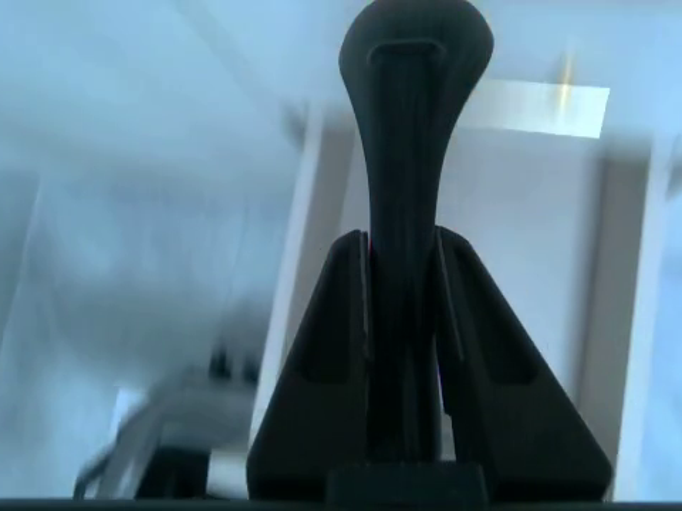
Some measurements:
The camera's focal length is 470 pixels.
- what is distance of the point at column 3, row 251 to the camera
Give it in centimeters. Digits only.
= 112.8
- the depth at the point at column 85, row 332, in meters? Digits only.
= 1.135
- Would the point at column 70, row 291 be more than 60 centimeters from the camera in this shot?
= Yep.
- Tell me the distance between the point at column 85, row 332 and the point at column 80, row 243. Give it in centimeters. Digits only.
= 21.5
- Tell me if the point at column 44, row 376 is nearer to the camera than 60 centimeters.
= Nope.
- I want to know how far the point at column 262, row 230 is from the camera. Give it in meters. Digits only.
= 1.044
